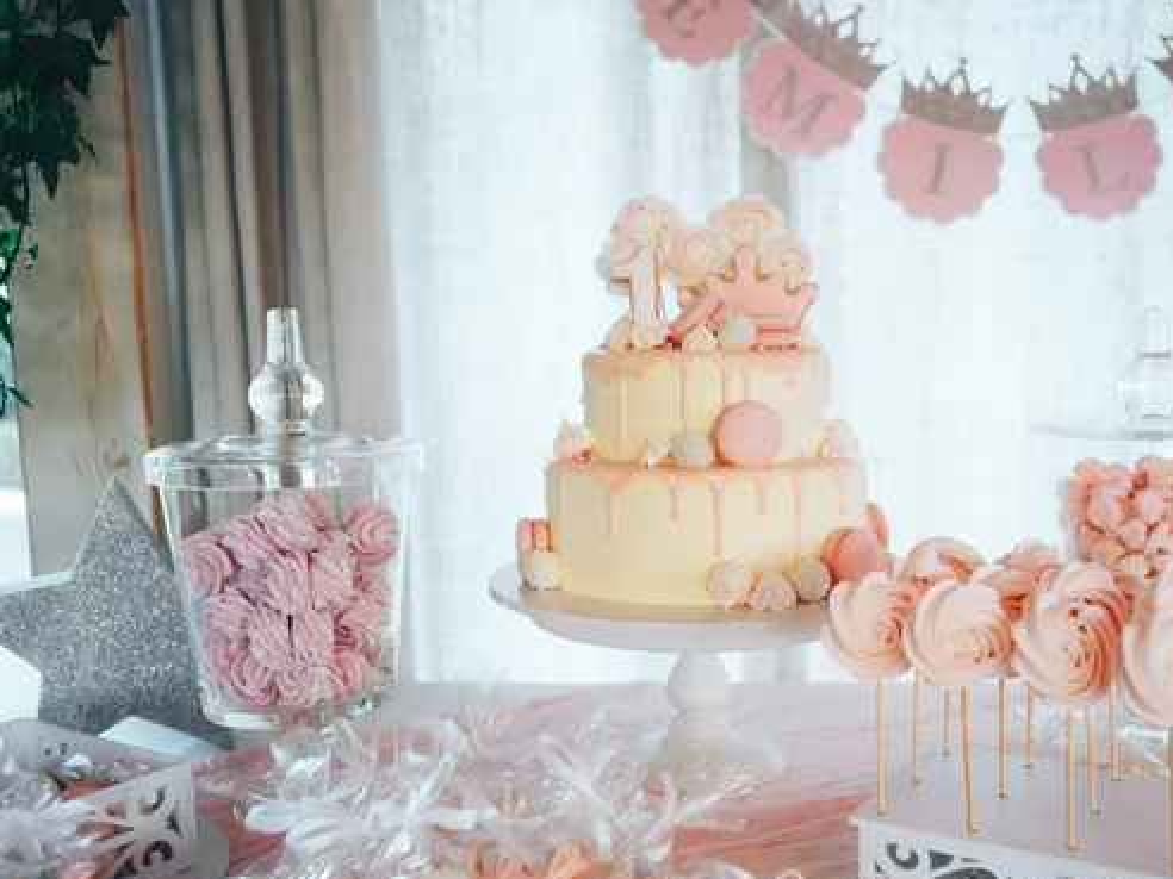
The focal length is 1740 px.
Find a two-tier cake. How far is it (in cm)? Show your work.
Pixel: (704, 432)
Edges: (694, 603), (718, 208)
Apparent size = sqrt((718 - 694)^2 + (603 - 208)^2) = 396 px
Real size: about 26.0 cm
Distance from the camera = focal length * real size / apparent size = 1740 * 26.0 / 396 = 114.2 cm
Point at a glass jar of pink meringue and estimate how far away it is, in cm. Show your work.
Pixel: (289, 551)
Edges: (275, 308), (299, 718)
Apparent size = sqrt((299 - 275)^2 + (718 - 308)^2) = 411 px
Real size: about 25.1 cm
Distance from the camera = focal length * real size / apparent size = 1740 * 25.1 / 411 = 106.3 cm
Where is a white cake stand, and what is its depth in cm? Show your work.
Pixel: (687, 672)
Edges: (497, 570), (783, 756)
Apparent size = sqrt((783 - 497)^2 + (756 - 570)^2) = 341 px
Real size: about 21.9 cm
Distance from the camera = focal length * real size / apparent size = 1740 * 21.9 / 341 = 111.7 cm
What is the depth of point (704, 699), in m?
1.16
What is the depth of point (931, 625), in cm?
84.3
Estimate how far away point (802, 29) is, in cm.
164.9
